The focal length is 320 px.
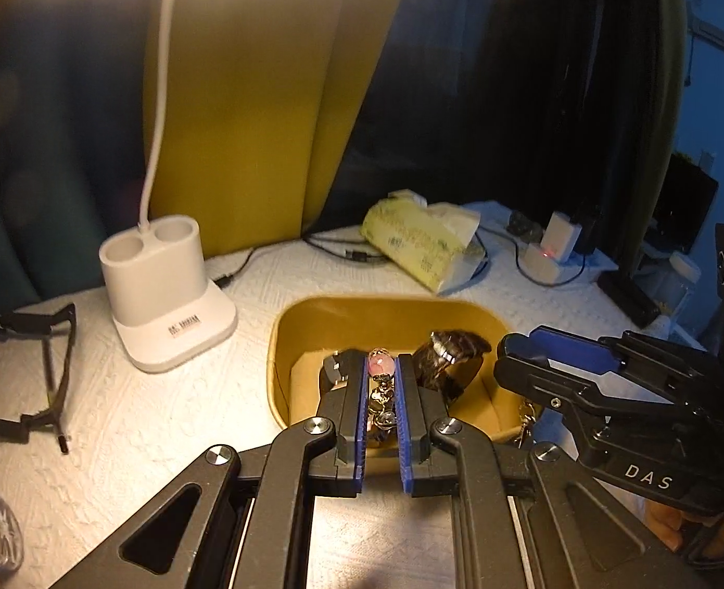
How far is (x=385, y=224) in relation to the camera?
0.338 m

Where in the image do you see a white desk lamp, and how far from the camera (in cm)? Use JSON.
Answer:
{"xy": [167, 303], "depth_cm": 22.6}

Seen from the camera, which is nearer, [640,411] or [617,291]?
[640,411]

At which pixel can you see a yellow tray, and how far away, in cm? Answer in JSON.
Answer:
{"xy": [290, 339], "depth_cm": 21.1}

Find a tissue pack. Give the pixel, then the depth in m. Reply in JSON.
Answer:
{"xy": [420, 246], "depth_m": 0.314}

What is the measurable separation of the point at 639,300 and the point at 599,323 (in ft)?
0.355

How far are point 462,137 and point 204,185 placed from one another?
437mm

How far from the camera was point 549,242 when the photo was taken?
39.5cm

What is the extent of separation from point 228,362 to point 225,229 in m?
0.150

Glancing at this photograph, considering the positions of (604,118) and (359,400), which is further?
(604,118)

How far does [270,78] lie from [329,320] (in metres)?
0.207

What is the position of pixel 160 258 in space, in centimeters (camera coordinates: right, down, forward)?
(-15.2, -2.5, 20.6)

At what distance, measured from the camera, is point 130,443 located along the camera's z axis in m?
0.150

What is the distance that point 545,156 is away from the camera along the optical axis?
0.791 m

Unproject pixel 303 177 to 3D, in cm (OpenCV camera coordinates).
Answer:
(-6.3, -12.2, 31.9)

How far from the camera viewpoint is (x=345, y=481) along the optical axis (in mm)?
67

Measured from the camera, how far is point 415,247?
318 mm

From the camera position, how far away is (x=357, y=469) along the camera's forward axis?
7.1cm

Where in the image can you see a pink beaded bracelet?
(380, 363)

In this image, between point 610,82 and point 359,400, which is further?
point 610,82

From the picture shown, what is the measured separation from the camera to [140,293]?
0.203 m
